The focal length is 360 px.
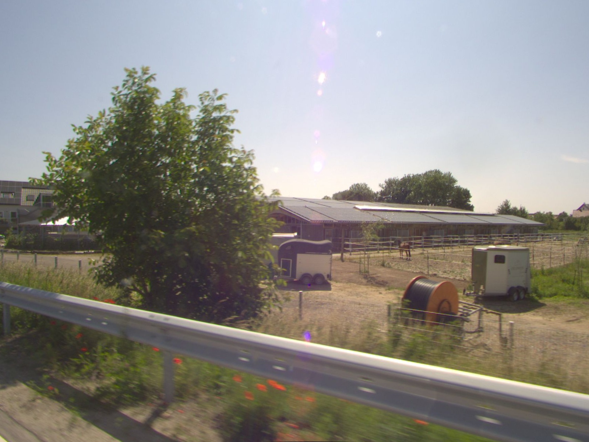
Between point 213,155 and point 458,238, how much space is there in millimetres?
51822

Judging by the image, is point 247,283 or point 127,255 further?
point 127,255

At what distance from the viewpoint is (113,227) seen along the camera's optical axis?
7.31 metres

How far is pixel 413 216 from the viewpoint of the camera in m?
56.1

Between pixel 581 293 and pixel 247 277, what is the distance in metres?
22.6

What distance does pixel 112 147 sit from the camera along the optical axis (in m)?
6.33

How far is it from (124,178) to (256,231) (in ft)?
8.91

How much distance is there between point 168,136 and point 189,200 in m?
1.25

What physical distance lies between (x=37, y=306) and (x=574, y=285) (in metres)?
26.5

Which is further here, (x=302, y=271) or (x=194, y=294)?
(x=302, y=271)

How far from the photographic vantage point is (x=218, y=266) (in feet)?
22.2

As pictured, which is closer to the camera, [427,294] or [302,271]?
[427,294]

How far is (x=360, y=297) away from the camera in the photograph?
19159mm

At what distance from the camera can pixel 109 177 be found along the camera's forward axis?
599 cm

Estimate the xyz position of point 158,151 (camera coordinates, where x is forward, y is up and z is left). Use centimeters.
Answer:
(706, 128, 261)

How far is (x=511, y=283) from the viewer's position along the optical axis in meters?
18.3

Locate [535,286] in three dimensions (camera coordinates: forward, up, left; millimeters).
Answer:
(19662, -3504, -13527)

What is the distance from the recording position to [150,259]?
22.4ft

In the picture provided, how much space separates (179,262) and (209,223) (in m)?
1.47

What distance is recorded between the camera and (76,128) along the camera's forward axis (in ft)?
26.3

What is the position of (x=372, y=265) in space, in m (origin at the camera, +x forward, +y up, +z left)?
(29.37, -3.54, -6.39)

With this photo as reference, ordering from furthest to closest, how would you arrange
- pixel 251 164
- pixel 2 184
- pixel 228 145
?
pixel 2 184, pixel 251 164, pixel 228 145

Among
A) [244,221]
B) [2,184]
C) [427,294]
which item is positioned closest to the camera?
[244,221]
